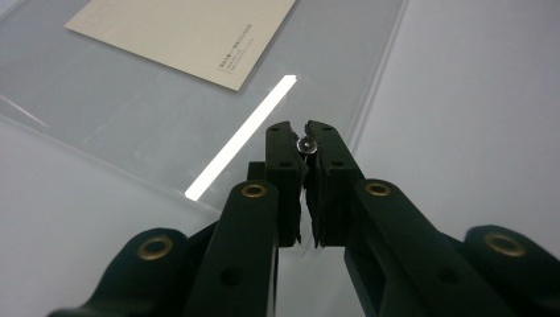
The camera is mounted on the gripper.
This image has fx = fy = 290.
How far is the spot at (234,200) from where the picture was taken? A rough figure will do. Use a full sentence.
The distance from the camera to the spot at (234,200) comes out to 7 cm.
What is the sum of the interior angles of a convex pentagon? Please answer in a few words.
540 degrees
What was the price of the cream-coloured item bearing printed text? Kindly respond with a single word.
Unknown
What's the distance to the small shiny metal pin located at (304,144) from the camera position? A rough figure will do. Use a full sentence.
The distance between the lens and the small shiny metal pin located at (304,144) is 10 cm.
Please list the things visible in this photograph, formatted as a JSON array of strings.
["black gripper fingers", "small shiny metal object", "clear plastic sheet or sleeve", "cream-coloured card with printed text", "pale surface"]
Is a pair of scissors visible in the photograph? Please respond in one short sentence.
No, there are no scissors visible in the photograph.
